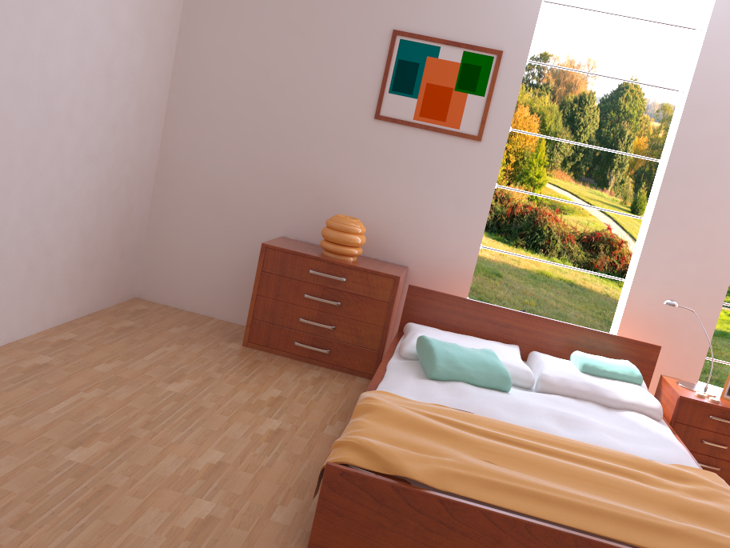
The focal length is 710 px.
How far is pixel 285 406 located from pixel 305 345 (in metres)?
0.71

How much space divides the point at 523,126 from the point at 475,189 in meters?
2.15

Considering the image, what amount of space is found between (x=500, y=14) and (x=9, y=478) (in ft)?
11.0

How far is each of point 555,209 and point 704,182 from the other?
2.19 metres

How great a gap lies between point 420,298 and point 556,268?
2546mm

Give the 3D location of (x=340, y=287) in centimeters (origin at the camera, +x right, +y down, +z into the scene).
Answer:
(-14, 8, 399)

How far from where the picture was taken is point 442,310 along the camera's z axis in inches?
160

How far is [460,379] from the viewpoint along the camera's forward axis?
324 cm

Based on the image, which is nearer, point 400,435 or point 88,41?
point 400,435

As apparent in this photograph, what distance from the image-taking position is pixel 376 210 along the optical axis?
4.30 meters

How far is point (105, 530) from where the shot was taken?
2110 mm

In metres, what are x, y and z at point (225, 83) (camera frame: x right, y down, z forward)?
(-0.86, -1.16, 4.34)

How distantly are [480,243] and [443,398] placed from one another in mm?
1448

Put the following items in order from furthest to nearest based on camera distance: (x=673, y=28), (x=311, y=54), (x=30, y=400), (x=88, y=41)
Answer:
(x=673, y=28), (x=311, y=54), (x=88, y=41), (x=30, y=400)

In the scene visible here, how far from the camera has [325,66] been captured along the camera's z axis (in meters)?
4.23

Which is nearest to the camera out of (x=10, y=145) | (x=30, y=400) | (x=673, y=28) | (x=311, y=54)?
(x=30, y=400)

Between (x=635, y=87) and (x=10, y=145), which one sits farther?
(x=635, y=87)

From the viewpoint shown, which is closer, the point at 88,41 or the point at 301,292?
the point at 88,41

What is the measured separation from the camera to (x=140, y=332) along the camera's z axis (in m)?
3.97

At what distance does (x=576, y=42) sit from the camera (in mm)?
5939

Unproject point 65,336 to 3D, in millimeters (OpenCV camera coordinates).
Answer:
(-1547, 323, 3648)

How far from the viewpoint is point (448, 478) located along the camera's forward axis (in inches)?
88.1

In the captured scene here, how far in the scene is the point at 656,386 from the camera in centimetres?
418
